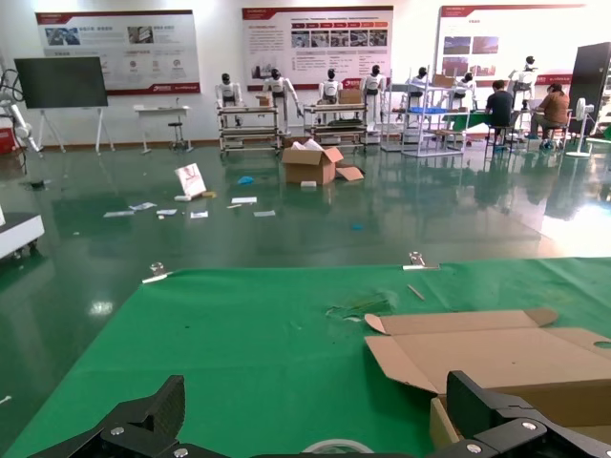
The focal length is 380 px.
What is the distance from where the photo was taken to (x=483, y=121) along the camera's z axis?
17.565 feet

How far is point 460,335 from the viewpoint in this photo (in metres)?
0.56

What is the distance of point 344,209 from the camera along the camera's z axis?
342.6cm

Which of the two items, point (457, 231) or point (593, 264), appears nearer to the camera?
point (593, 264)

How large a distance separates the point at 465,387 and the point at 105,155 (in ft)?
21.25

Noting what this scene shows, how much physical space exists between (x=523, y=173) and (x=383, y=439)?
4.98 meters

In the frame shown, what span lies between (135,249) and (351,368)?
2.47 meters

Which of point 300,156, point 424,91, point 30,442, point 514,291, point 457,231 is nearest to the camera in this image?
point 30,442

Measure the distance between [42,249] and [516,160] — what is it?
18.103 feet

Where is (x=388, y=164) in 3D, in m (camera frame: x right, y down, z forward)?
(1.142, -0.840, 5.028)

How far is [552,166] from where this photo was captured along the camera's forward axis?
483.1 centimetres

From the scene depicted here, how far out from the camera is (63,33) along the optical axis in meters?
5.19

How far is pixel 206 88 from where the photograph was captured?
565.5cm

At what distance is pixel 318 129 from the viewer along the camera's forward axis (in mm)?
5611

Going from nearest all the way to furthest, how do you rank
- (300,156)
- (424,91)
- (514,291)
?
(514,291), (300,156), (424,91)

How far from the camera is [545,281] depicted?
2.437 feet

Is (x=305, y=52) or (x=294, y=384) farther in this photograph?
(x=305, y=52)

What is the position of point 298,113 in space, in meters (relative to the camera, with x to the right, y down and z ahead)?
(-0.069, -1.737, 5.701)

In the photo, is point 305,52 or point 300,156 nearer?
point 300,156

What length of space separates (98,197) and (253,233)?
6.442 ft

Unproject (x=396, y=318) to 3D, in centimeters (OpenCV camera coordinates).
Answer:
(15.7, 15.3, 62.8)

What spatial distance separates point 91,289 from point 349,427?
2.10 meters

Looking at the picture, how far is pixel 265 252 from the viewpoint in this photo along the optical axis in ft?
8.70
